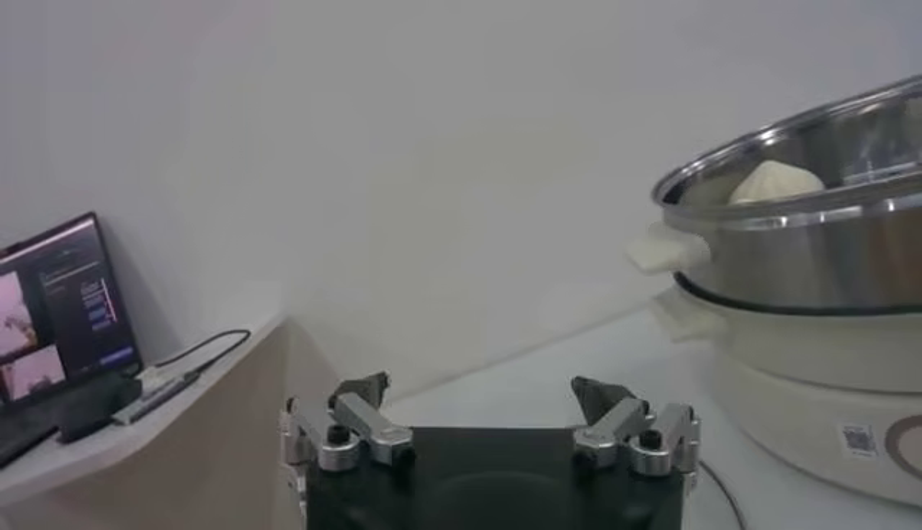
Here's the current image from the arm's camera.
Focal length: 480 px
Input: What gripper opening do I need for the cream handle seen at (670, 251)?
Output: 2.3 inches wide.
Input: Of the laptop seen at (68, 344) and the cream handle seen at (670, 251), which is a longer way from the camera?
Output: The laptop is the more distant one.
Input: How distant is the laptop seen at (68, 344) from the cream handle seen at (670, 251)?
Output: The distance is about 32.9 inches.
